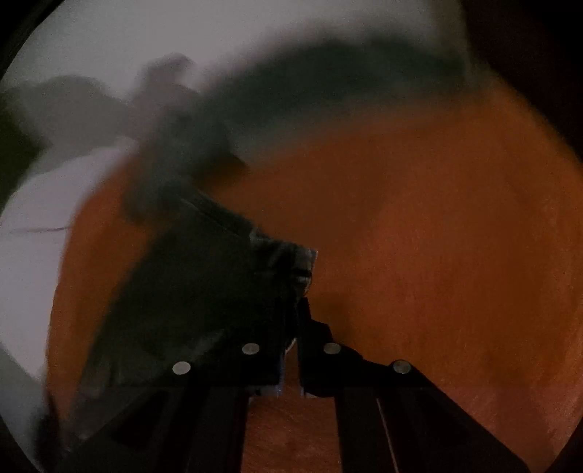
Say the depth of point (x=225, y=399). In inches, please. 2.2 in.
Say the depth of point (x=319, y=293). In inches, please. 5.8 in.
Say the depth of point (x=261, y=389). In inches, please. 2.6 in.
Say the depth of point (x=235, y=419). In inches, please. 1.9 in.
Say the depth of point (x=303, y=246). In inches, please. 6.4 in.
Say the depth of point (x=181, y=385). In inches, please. 2.2 in.
